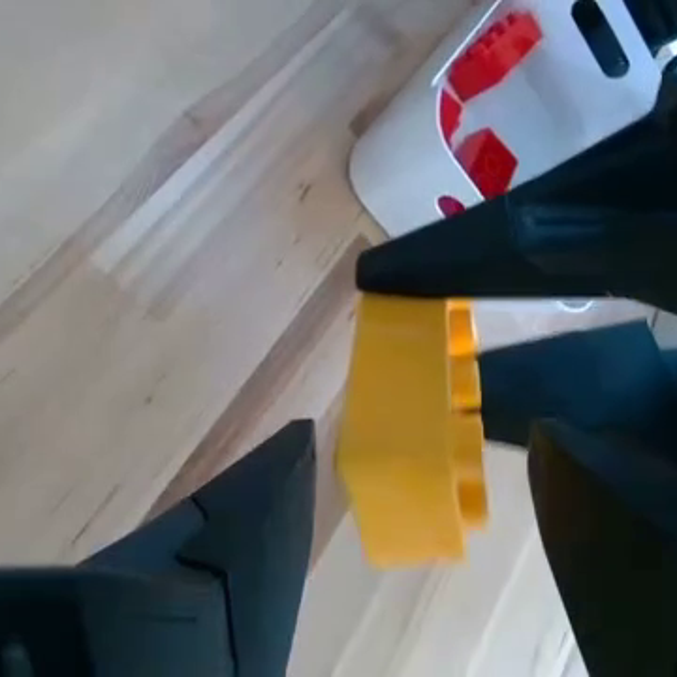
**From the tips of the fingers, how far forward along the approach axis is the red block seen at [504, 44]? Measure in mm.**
317 mm

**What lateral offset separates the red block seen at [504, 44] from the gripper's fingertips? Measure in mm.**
71 mm right

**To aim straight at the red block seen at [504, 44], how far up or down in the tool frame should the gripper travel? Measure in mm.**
95 mm up

